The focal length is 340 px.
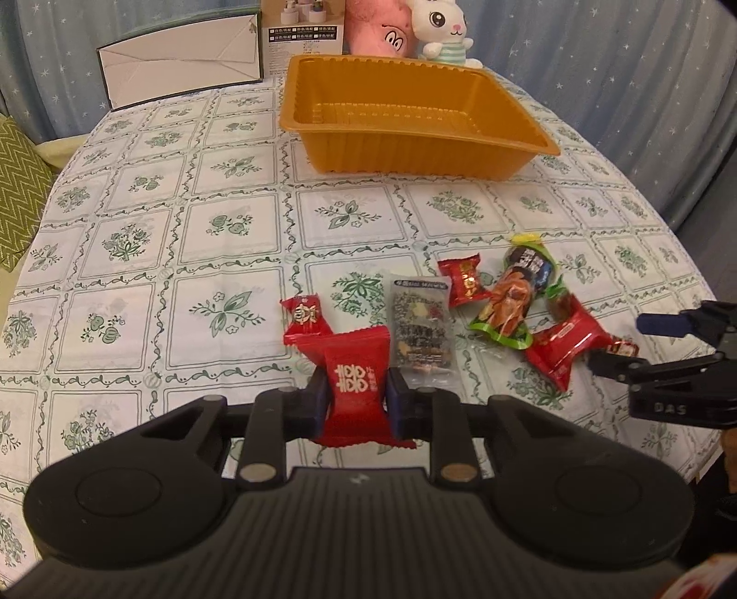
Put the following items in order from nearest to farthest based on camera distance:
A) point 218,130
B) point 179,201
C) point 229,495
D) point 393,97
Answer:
point 229,495 < point 179,201 < point 218,130 < point 393,97

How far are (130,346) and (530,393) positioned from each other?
0.270m

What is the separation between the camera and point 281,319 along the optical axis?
219 millimetres

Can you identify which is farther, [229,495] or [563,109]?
[563,109]

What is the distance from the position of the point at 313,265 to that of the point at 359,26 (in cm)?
46.9

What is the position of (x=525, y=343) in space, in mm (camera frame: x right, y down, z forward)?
(101, 32, 189)

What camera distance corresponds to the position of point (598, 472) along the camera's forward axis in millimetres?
50

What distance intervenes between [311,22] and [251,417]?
561mm

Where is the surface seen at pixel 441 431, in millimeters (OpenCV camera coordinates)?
(20, 35, 78)

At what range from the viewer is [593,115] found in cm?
75.2

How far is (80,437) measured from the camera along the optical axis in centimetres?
15.1

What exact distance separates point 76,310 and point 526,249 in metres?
0.367

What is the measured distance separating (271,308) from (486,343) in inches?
5.76

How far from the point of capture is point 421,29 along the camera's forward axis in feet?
1.440

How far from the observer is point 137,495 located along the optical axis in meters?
0.045

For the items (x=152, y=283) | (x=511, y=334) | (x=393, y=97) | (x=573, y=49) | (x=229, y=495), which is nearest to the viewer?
(x=229, y=495)

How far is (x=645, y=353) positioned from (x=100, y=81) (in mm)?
1329

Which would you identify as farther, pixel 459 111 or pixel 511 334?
pixel 459 111

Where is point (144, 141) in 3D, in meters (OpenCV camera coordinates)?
(-0.270, -0.189, 0.341)

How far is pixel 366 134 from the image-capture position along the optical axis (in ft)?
0.867

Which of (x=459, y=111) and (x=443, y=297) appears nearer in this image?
(x=443, y=297)

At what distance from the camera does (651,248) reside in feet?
1.002

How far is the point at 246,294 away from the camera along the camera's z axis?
22.9cm
